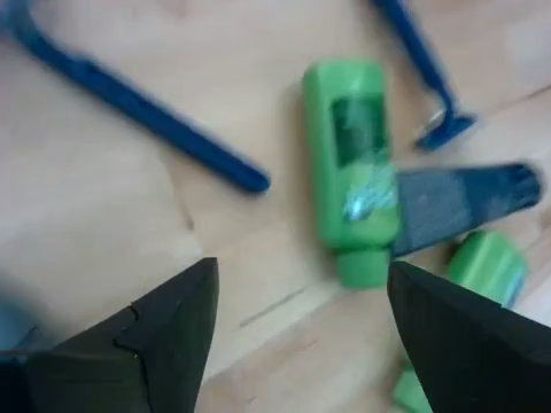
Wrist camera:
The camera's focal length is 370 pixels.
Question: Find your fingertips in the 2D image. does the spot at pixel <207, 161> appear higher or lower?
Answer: The spot at pixel <207, 161> is higher in the 2D image.

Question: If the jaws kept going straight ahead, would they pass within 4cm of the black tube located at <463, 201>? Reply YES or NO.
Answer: NO

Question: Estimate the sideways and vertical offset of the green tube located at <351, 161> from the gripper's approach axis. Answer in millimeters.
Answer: You'd move 23mm right and 22mm up.

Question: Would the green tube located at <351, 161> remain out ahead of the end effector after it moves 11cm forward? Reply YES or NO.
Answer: NO

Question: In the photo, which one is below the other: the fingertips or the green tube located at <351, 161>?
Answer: The fingertips appear below the green tube located at <351, 161> in the photo.

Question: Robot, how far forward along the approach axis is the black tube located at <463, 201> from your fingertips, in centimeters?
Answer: 8.0cm from the fingertips.

